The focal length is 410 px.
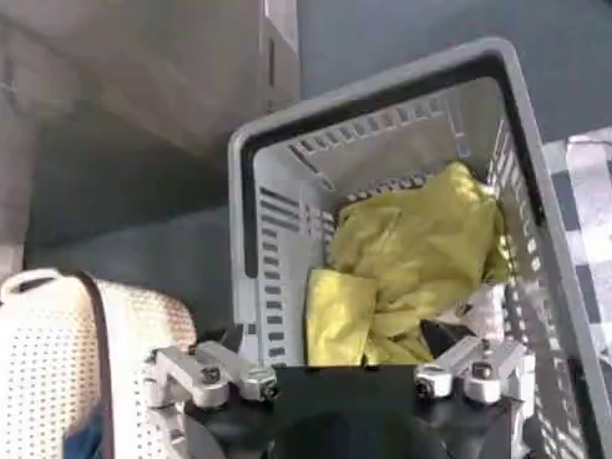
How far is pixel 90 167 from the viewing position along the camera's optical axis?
1.813ft

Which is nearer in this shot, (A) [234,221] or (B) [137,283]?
(A) [234,221]

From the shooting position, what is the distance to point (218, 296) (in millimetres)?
715

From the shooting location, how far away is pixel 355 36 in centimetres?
66.5

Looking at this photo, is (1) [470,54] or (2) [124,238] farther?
(2) [124,238]

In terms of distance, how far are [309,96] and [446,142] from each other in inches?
11.26

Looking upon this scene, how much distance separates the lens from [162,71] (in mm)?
438

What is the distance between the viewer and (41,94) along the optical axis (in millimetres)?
392

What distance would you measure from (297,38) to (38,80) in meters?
0.427

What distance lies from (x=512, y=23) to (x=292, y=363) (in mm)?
538

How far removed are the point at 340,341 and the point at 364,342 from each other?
2.7 cm

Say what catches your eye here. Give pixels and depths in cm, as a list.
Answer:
- grey basket (279, 201): 49.1 cm

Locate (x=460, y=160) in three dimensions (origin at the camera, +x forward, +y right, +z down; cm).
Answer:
(49.6, 18.9, -8.4)

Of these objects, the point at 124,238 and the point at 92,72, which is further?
the point at 124,238

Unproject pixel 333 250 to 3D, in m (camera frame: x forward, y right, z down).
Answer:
(0.550, 0.037, 0.028)

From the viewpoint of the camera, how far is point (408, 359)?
469mm

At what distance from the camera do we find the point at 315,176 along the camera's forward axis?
52.4cm

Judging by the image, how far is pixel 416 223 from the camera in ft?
1.690
